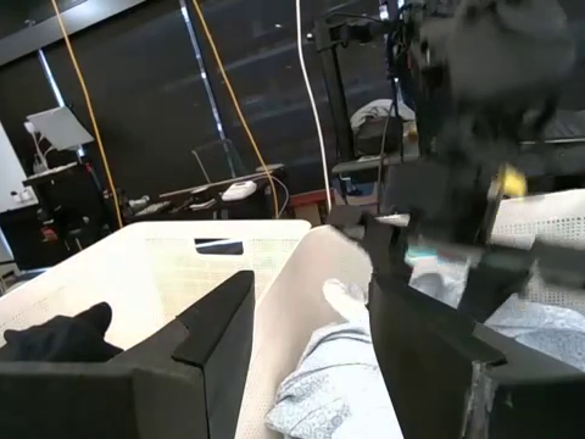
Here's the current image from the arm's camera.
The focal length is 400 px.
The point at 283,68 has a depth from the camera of 3.10 m.
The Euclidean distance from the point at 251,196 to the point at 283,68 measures 1.40 m.
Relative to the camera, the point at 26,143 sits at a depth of 3.50 m.
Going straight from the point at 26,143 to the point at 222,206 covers 2.56 m.
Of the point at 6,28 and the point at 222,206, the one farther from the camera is the point at 6,28.
